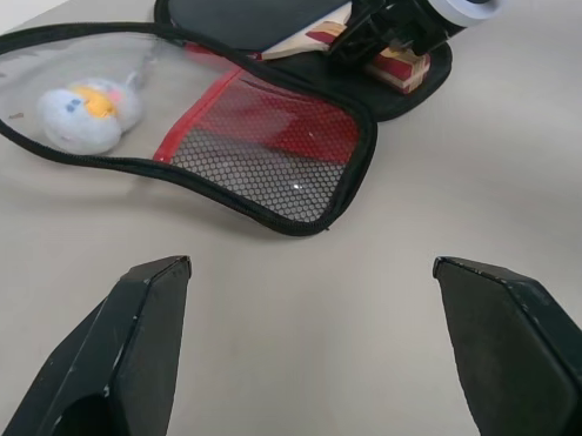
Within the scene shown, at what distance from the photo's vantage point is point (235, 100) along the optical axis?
31.0 cm

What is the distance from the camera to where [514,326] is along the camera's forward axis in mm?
72

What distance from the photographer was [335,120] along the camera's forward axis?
0.31 metres

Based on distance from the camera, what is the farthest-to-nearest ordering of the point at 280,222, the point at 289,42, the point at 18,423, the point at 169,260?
1. the point at 289,42
2. the point at 280,222
3. the point at 169,260
4. the point at 18,423

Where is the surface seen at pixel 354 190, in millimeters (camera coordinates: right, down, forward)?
(35, -15, 262)

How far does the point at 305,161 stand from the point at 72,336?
0.733 feet

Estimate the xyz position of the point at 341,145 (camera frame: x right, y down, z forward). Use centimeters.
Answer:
(3.1, -4.5, 29.2)

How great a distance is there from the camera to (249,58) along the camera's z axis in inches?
13.06

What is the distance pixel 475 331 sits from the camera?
85 mm

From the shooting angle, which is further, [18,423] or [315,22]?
[315,22]

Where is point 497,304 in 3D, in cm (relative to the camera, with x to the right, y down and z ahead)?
(3.4, 1.4, 7.7)

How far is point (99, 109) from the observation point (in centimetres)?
26.0

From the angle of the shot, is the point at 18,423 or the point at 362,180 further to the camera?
the point at 362,180

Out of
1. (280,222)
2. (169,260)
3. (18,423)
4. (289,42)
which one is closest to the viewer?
(18,423)

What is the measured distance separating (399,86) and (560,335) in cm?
27.8

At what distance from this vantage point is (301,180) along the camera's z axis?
0.875 feet

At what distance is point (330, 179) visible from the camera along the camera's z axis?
27.0 centimetres

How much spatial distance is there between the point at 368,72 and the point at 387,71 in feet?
0.05

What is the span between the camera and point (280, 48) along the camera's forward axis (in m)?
0.34

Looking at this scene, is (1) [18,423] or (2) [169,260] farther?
(2) [169,260]

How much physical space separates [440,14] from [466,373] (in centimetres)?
24.4

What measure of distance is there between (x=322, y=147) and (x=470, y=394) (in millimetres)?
217
